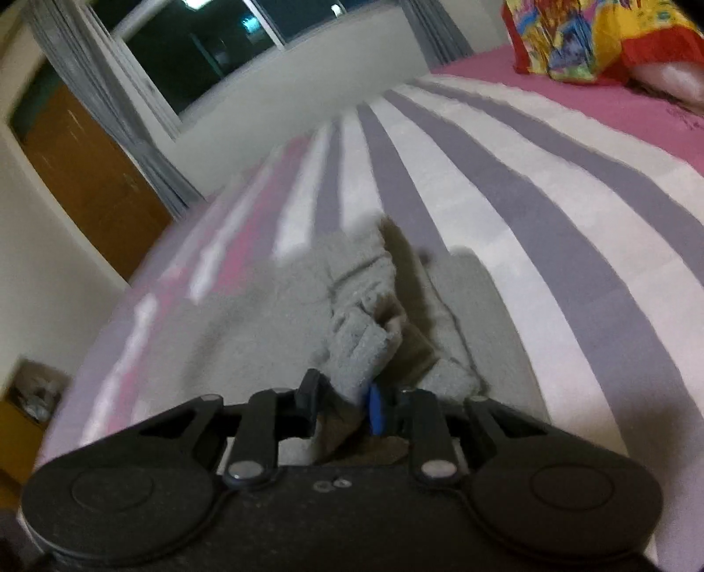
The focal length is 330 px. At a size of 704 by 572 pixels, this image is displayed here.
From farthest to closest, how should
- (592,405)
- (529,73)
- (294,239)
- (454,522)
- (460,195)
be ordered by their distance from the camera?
(529,73), (294,239), (460,195), (592,405), (454,522)

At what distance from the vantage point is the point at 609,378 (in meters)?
0.13

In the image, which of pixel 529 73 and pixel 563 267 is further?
pixel 529 73

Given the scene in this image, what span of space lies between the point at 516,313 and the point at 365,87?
1891 millimetres

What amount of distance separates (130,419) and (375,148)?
602mm

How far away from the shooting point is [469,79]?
2.215 ft

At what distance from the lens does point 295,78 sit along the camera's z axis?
1.57 m

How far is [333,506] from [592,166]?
36.2 centimetres

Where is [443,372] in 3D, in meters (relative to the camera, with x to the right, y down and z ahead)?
(0.047, 0.035, 0.151)

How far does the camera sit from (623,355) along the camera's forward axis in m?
0.13

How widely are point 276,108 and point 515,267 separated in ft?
6.26

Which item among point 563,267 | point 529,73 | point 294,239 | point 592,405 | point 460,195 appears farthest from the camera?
point 529,73

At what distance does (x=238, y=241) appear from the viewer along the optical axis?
58.3 centimetres

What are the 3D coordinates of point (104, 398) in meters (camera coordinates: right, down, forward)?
(-0.436, 0.178, 0.453)

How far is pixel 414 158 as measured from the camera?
17.43 inches

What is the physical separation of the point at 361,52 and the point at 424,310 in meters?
1.94

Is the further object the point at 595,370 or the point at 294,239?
the point at 294,239

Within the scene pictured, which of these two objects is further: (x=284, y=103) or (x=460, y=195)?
(x=284, y=103)

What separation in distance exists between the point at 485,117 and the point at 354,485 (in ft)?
1.84

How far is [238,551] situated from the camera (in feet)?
0.12

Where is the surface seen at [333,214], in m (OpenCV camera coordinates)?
(-0.017, -0.119, 0.441)

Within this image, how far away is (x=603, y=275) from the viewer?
17.0 cm

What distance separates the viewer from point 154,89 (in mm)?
1494
